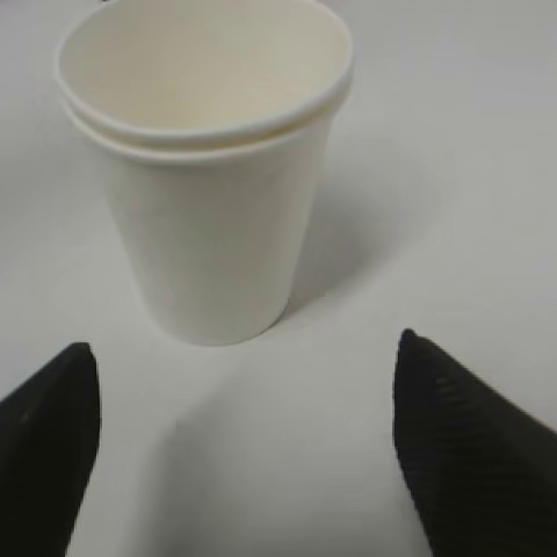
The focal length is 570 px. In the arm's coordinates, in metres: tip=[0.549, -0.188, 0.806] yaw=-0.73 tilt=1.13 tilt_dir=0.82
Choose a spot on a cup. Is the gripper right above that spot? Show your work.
Cup: at (189, 176)
Going straight down, the gripper lands at: (238, 452)
Offset right in the image ≈ -0.013 m
Offset up in the image ≈ 0.038 m
Image right, in the arm's axes = (cos(yaw), sin(yaw)) = (cos(-0.73), sin(-0.73)) = (0.745, -0.667)
Image up, in the arm's axes = (-sin(yaw), cos(yaw)) = (0.667, 0.745)
Move = offset right × image right + offset up × image up = -0.013 × (0.745, -0.667) + 0.038 × (0.667, 0.745) = (0.016, 0.037) m
Goal = tip + move = (0.549, -0.188) + (0.016, 0.037) = (0.565, -0.151) m
Length of the move = √(0.016² + 0.037²) = 0.040 m
Lined up (within 0.02 m)? 0.040 ≥ 0.02, so no
